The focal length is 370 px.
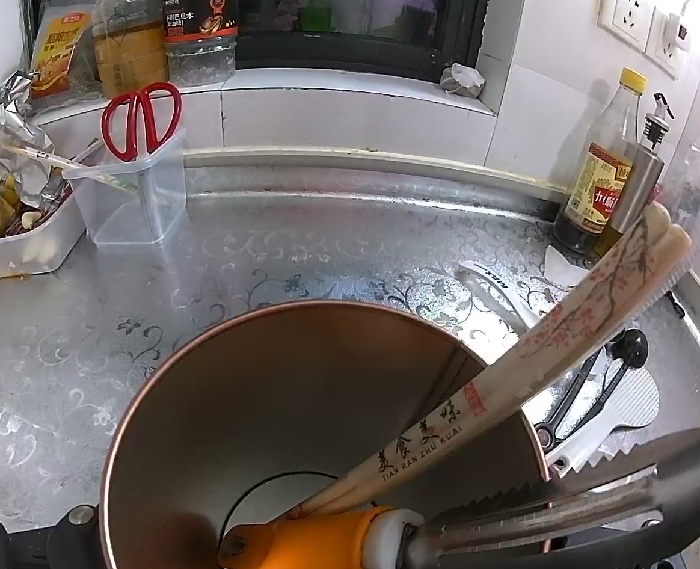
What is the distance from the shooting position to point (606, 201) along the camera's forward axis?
0.353 metres

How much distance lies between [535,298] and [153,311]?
0.336 m

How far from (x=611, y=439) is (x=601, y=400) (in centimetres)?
3.3

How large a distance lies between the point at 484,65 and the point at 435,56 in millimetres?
64

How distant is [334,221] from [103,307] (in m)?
0.229

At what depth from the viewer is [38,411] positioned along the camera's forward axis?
0.172 metres

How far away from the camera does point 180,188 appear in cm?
33.7

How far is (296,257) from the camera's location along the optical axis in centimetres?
31.5

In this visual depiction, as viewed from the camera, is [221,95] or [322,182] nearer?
[221,95]

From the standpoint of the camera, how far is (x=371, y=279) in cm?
30.6

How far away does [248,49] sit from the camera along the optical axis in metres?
0.375

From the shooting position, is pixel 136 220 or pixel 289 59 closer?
pixel 136 220

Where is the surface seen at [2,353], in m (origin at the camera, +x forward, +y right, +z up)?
(0.197, -0.283, -0.044)

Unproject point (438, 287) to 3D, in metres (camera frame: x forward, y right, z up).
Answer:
(0.311, 0.076, -0.001)

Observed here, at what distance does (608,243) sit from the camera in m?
0.406

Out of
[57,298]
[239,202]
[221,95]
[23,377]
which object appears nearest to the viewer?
[23,377]

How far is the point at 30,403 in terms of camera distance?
0.573 ft

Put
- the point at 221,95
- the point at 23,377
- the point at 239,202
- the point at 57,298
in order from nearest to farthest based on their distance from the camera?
the point at 23,377, the point at 57,298, the point at 221,95, the point at 239,202

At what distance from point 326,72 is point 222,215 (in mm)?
213

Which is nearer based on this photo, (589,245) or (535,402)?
(535,402)

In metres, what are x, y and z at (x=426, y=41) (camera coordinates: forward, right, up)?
(0.411, 0.107, 0.331)

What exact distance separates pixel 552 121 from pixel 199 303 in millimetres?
436

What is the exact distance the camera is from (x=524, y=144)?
15.49 inches
